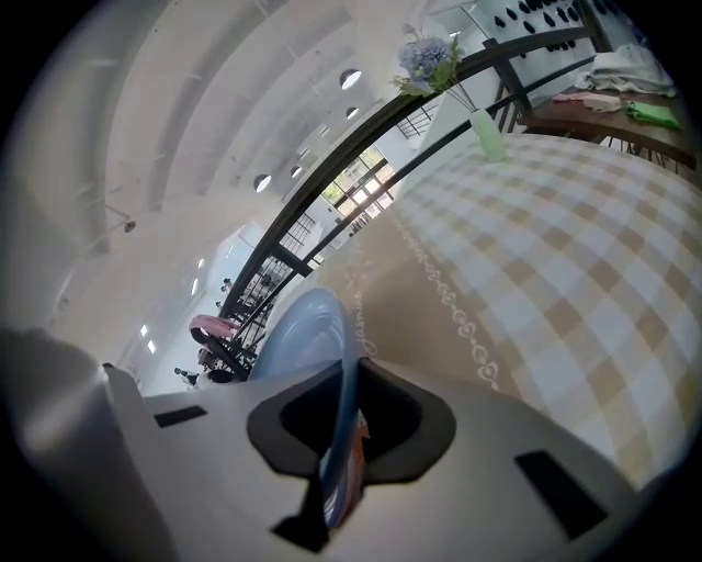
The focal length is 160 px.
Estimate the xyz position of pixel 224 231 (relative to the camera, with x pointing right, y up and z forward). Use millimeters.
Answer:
(-3374, 1218, 3539)

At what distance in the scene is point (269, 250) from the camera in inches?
30.85

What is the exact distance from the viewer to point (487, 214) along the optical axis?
226 millimetres

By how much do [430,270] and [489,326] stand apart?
130 millimetres

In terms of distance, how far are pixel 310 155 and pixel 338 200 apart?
2.565 m

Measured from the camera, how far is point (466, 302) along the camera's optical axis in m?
0.182

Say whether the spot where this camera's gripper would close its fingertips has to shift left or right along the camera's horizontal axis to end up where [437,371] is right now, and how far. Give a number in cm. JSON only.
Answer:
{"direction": "right", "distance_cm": 9.8}

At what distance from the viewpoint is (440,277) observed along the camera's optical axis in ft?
0.769

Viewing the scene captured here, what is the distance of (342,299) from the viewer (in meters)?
0.402

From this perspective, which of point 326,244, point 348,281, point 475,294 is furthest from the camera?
point 326,244

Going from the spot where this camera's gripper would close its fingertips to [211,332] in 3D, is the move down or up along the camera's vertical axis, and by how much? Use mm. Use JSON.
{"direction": "down", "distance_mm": 305}

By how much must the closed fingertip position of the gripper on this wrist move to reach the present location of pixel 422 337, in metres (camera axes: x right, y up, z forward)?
(0.094, -0.024, 0.092)

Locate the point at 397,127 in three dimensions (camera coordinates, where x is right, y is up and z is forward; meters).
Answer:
(1.757, 6.234, 5.354)

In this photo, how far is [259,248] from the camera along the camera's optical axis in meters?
0.769

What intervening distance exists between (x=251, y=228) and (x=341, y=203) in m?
4.350

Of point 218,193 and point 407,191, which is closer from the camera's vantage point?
point 407,191

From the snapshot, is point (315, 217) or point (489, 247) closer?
point (489, 247)

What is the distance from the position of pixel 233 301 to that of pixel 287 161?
662.4cm

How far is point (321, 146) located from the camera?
5.085m

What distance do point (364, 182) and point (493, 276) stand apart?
328.53 inches

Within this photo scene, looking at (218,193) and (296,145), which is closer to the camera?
(218,193)

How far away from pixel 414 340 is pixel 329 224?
27.055ft

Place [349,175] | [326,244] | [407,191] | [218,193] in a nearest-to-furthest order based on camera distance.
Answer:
[407,191] < [326,244] < [218,193] < [349,175]

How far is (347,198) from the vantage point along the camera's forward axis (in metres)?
7.542

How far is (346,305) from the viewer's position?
37.5cm

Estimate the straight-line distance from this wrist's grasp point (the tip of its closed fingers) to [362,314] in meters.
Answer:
0.209

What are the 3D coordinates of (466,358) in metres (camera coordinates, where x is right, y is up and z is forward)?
(0.118, -0.085, 0.146)
